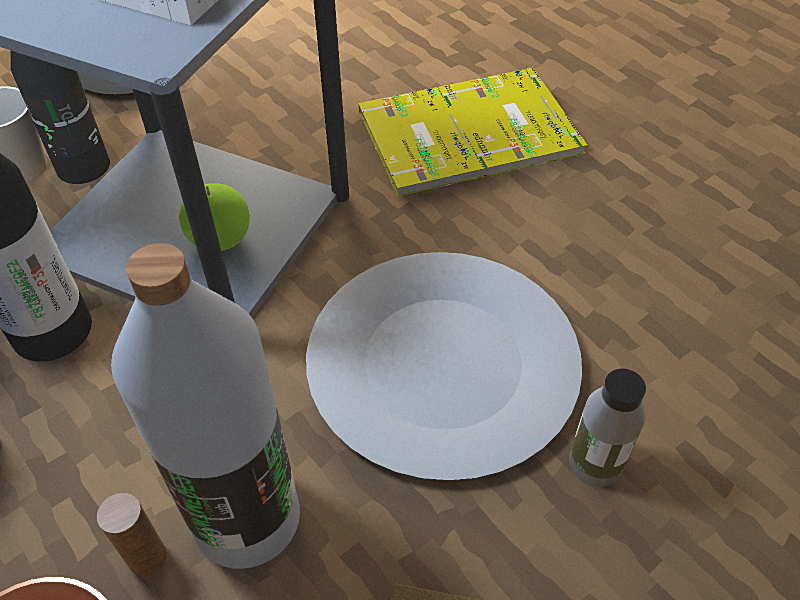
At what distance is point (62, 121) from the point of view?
2.792ft

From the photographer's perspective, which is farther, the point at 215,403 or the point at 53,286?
the point at 53,286

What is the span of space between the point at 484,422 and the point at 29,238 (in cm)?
41.1

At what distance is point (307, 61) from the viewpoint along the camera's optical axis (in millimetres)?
1059

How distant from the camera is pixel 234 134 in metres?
0.969

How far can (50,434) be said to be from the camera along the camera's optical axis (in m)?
0.717

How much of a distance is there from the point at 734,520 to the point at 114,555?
0.499 m

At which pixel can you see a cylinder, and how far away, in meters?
(132,533), 0.583 meters

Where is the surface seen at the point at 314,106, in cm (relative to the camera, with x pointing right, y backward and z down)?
(-10.5, -100.1, -23.7)

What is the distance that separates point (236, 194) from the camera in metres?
0.812

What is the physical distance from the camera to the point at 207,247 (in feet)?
2.172

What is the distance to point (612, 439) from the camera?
62.2cm

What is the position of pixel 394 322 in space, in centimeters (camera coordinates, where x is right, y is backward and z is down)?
(-0.5, -78.7, 2.2)

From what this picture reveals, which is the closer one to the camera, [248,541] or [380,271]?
[248,541]

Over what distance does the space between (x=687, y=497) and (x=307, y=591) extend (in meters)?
0.318

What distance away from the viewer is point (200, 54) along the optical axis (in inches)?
22.71

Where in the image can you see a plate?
(444, 366)

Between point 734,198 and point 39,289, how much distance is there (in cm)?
71.1

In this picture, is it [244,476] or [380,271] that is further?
[380,271]
